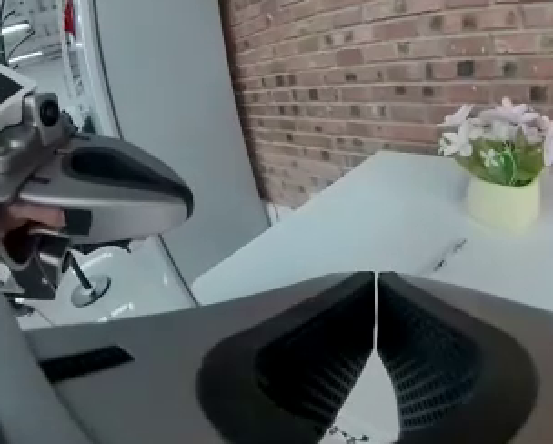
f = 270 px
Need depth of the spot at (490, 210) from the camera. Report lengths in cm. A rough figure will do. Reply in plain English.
Its depth is about 36 centimeters.
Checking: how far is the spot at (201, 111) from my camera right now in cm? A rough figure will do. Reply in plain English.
About 117 centimeters from the camera.
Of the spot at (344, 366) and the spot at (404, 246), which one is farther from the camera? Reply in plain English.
The spot at (404, 246) is further.
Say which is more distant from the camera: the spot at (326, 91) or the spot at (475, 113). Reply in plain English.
I'd go with the spot at (326, 91).
